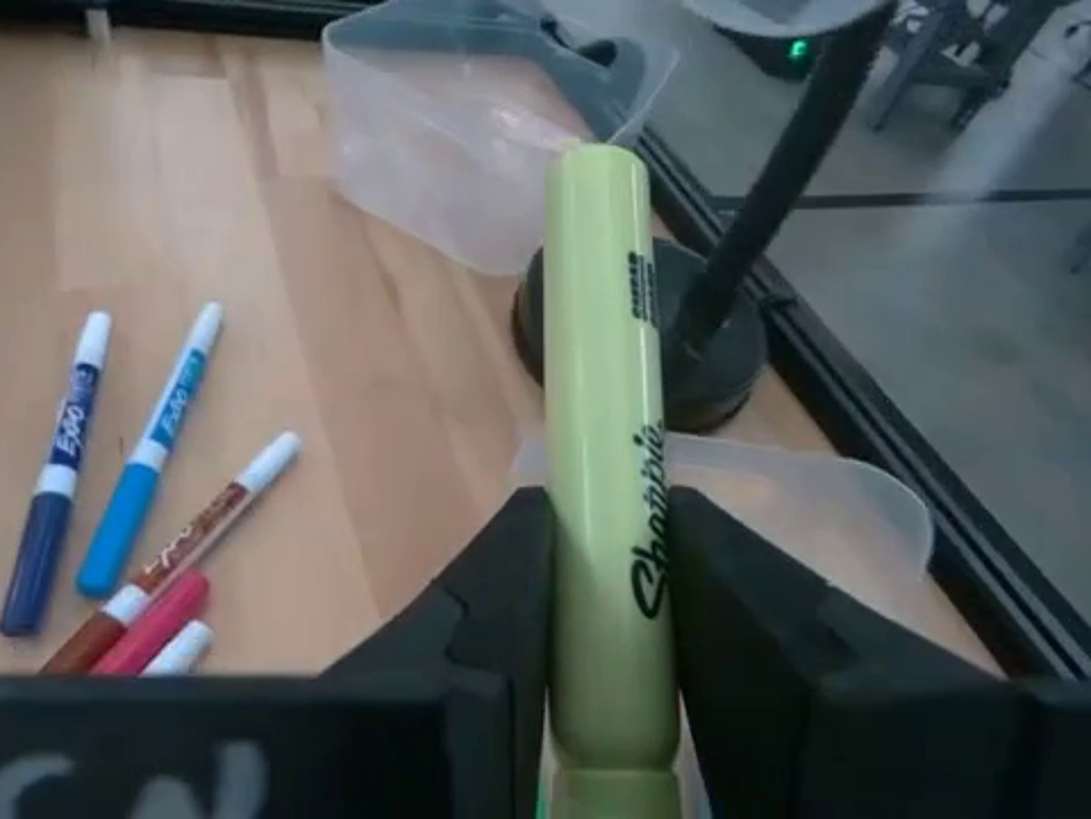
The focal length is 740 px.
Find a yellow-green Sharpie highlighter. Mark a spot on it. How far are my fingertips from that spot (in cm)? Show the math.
Where the fingertips would meet: pixel (598, 537), depth ≈ 10.9 cm
Yellow-green Sharpie highlighter: pixel (598, 433), depth ≈ 10.2 cm
Forward = object depth − fingertip depth = 10.2 − 10.9 = -0.7 cm
Right of the fingertips ≈ -0.1 cm
Down from the fingertips ≈ -1.5 cm
Straight-line distance = √(forward² + right² + down²) = √((-0.7)² + (-0.1)² + (-1.5)²) = 1.7 cm
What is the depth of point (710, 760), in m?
0.08
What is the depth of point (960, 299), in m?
2.19
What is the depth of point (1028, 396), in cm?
193.9
